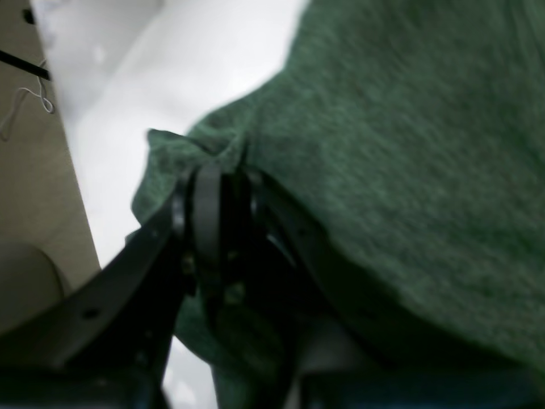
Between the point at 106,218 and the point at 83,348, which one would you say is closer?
the point at 83,348

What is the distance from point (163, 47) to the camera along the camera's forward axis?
15.4cm

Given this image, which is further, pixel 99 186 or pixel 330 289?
pixel 99 186

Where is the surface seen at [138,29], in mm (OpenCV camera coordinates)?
(-71, -93, 158)

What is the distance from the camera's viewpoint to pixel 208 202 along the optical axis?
3.54 inches

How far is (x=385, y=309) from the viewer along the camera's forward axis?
61 millimetres

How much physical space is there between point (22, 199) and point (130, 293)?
1611 millimetres

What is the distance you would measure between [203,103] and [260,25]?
0.141 feet

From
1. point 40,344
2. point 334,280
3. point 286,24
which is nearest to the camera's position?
point 40,344

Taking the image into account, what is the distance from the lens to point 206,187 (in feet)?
0.303

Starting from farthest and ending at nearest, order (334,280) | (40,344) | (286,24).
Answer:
(286,24) > (334,280) > (40,344)

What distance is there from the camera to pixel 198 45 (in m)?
0.148

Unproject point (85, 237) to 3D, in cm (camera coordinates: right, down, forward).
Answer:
(-72.8, 12.7, 114.9)

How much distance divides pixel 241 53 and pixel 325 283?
0.382 feet

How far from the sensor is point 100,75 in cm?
16.8

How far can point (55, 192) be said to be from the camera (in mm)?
1198

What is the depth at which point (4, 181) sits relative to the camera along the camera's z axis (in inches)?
51.40

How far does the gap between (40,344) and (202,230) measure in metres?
0.048

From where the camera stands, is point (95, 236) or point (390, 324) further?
point (95, 236)

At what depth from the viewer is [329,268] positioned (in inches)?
2.84

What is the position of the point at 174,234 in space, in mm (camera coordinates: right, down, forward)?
(-27, 8, 84)

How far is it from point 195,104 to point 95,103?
2.64 inches

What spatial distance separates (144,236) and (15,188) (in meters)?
1.642
